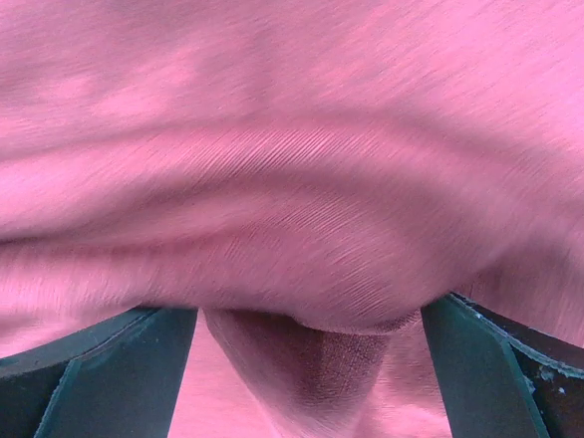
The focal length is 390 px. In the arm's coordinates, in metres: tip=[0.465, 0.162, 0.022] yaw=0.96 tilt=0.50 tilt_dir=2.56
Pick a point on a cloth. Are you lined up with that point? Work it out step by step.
Cloth: pixel (295, 167)
Spot straight below the gripper: (307, 290)
Offset right in the picture ≈ -0.004 m
Offset up in the picture ≈ 0.049 m
Picture right, in the arm's axes = (cos(yaw), sin(yaw)) = (cos(0.96), sin(0.96)) = (0.574, 0.819)
Picture up, in the arm's axes = (-sin(yaw), cos(yaw)) = (-0.819, 0.574)
Move = offset right × picture right + offset up × picture up = -0.004 × (0.574, 0.819) + 0.049 × (-0.819, 0.574) = (-0.042, 0.025) m
Goal = tip + move = (0.465, 0.162) + (-0.042, 0.025) = (0.423, 0.187) m
Length of the move = √((-0.042)² + 0.025²) = 0.049 m
Lined up (within 0.02 m)? 0.049 ≥ 0.02, so no
